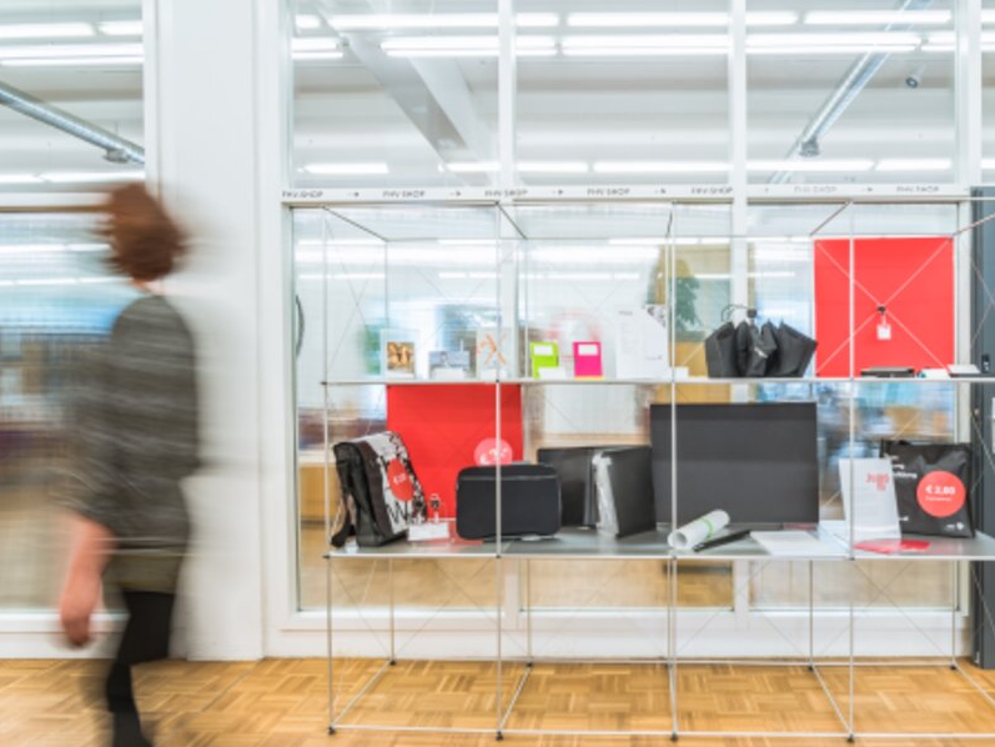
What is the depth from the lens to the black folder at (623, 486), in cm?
333.2
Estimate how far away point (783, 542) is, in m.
3.06
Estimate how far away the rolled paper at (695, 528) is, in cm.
303.5
